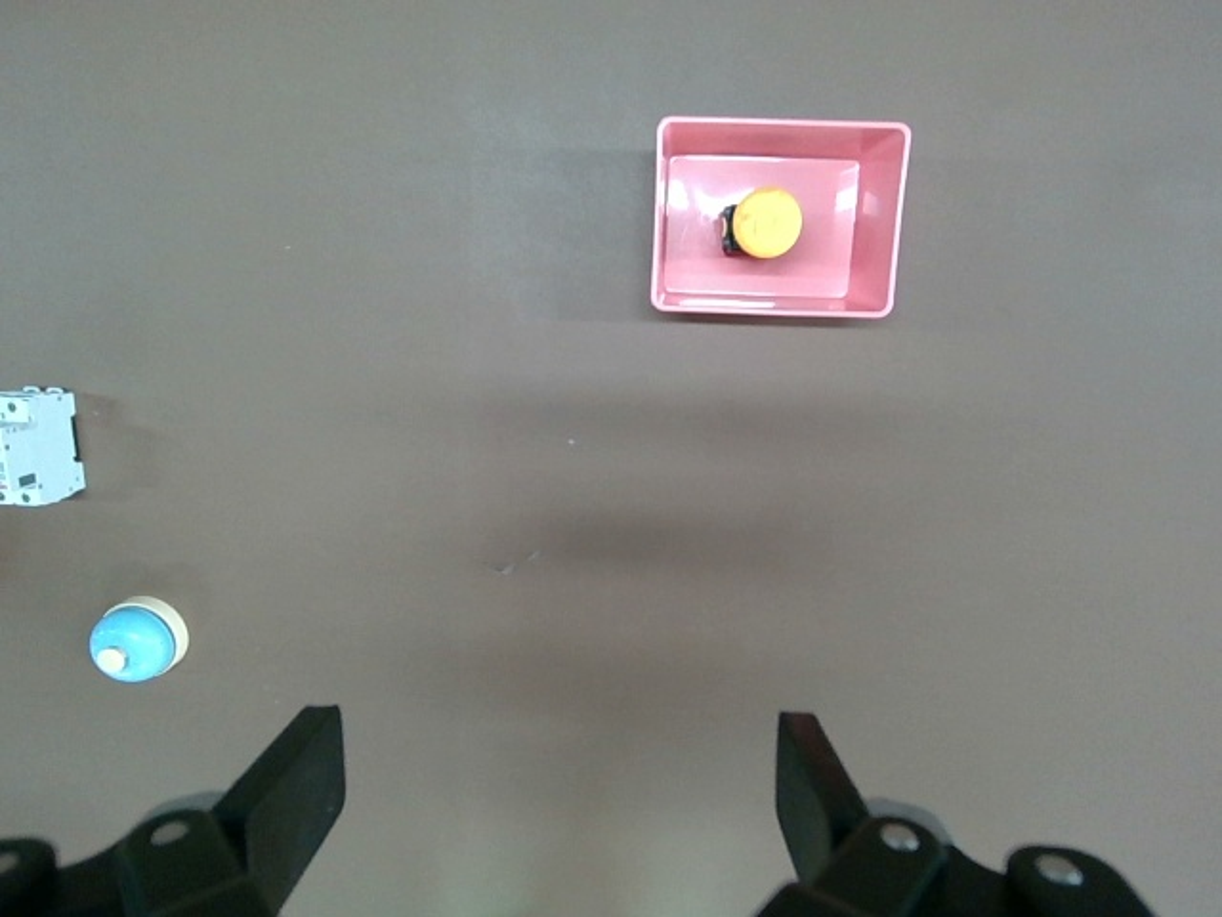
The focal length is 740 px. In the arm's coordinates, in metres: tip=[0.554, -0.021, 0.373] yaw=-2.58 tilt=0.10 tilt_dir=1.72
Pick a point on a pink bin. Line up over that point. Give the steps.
Pink bin: at (842, 167)
Where the gripper would land: (616, 435)
Error right in the picture ~ 0.153 m
Error up in the picture ~ 0.180 m
Picture right, in the arm's axes = (cos(yaw), sin(yaw)) = (cos(-2.58), sin(-2.58)) = (-0.846, -0.533)
Picture up, in the arm's axes = (-sin(yaw), cos(yaw)) = (0.533, -0.846)
Move = error right * picture right + error up * picture up = 0.153 * (-0.846, -0.533) + 0.180 * (0.533, -0.846) = (-0.033, -0.234) m
Target = tip + move = (0.554, -0.021) + (-0.033, -0.234) = (0.521, -0.255) m
Distance to move = sqrt((-0.033)**2 + (-0.234)**2) = 0.236 m
Lined up before the move (within 0.02 m)? 0.236 >= 0.02, so no
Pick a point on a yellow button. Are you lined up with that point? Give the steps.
Yellow button: at (770, 214)
Where the gripper would land: (616, 435)
Error right in the picture ~ 0.092 m
Error up in the picture ~ 0.142 m
Picture right, in the arm's axes = (cos(yaw), sin(yaw)) = (cos(-2.58), sin(-2.58)) = (-0.846, -0.533)
Picture up, in the arm's axes = (-sin(yaw), cos(yaw)) = (0.533, -0.846)
Move = error right * picture right + error up * picture up = 0.092 * (-0.846, -0.533) + 0.142 * (0.533, -0.846) = (-0.002, -0.169) m
Target = tip + move = (0.554, -0.021) + (-0.002, -0.169) = (0.552, -0.190) m
Distance to move = sqrt((-0.002)**2 + (-0.169)**2) = 0.169 m
Lined up (within 0.02 m)? 0.169 >= 0.02, so no
